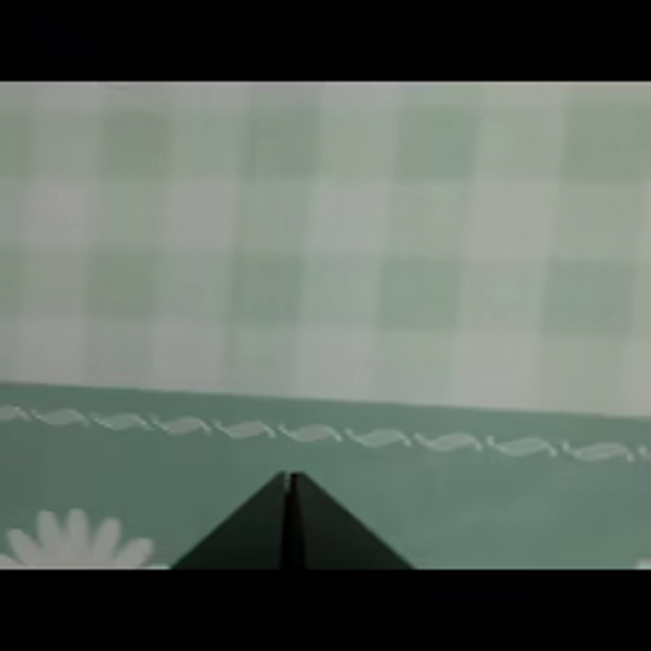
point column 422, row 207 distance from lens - 14 inches
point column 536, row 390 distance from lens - 14 inches
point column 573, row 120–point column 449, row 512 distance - 8 inches
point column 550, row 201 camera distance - 14 inches
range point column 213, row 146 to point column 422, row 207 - 5 inches
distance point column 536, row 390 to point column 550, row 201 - 4 inches
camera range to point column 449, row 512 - 14 inches
